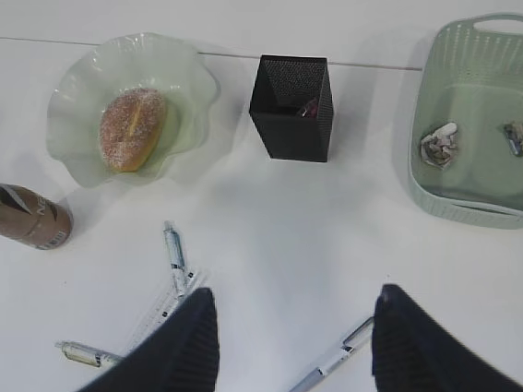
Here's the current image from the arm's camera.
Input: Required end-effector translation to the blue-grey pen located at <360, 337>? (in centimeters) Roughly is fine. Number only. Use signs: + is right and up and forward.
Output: 7, -24, 26
